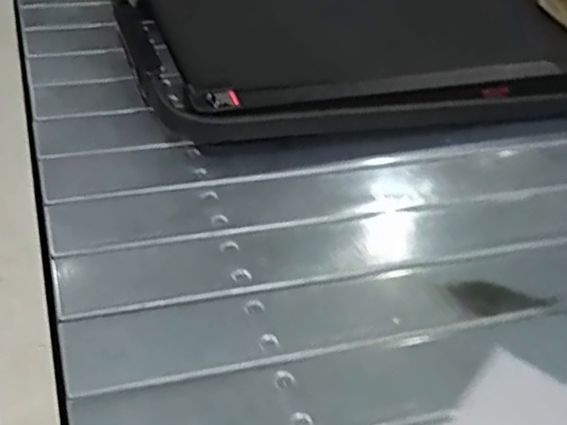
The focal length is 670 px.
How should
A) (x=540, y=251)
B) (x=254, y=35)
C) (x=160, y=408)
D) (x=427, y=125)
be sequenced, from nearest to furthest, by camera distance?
1. (x=160, y=408)
2. (x=540, y=251)
3. (x=427, y=125)
4. (x=254, y=35)

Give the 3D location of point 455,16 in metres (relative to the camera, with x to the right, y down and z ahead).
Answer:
(0.347, -0.403, 1.422)

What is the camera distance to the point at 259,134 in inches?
41.25

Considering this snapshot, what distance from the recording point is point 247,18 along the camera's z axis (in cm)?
133.5

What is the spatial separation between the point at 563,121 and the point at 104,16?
876mm

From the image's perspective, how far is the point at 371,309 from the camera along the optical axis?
87.3 cm

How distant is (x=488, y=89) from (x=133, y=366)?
80.9 cm

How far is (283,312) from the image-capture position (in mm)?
833

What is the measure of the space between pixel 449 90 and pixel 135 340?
2.341 ft

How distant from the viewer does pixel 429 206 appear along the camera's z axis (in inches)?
40.66

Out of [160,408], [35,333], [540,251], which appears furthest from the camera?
[540,251]

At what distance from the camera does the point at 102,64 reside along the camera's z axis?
118.8 centimetres

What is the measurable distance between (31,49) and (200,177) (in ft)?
1.509

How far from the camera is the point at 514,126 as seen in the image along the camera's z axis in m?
1.208

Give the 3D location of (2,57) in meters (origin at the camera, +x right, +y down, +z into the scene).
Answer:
(-0.517, -0.284, 1.163)

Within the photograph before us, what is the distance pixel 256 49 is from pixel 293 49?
77 mm

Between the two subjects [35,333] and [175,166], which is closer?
[35,333]

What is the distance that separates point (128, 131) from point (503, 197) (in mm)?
582

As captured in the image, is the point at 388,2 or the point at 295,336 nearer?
the point at 295,336

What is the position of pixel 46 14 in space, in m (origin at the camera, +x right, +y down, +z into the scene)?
(-0.488, -0.407, 1.310)

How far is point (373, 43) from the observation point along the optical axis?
55.96 inches

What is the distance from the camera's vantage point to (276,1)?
1.351 m

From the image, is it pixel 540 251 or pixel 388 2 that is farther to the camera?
pixel 388 2
